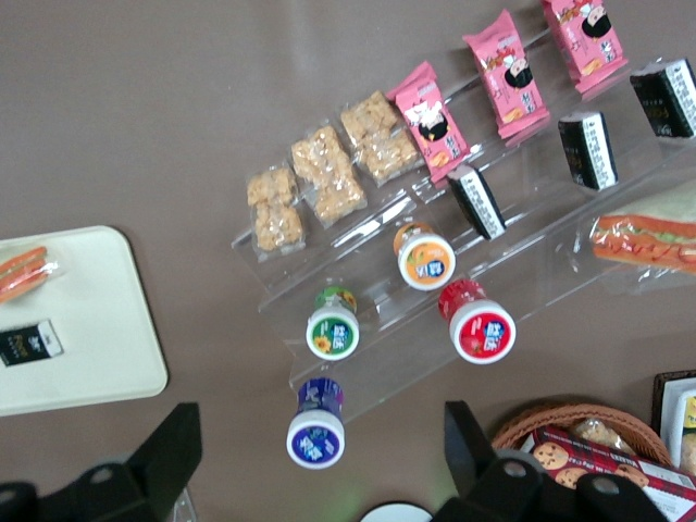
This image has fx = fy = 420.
What's the depth of pixel <386, 191> in this frame (m)? Answer: 0.561
Distance, pixel <491, 281> to pixel <278, 468> (m)? Answer: 0.454
Order pixel <431, 378> and pixel <526, 484> by distance to the camera: which is closest? Answer: pixel <526, 484>
Who is nearer to the camera, pixel <162, 223> or pixel <278, 468>? Answer: pixel <162, 223>
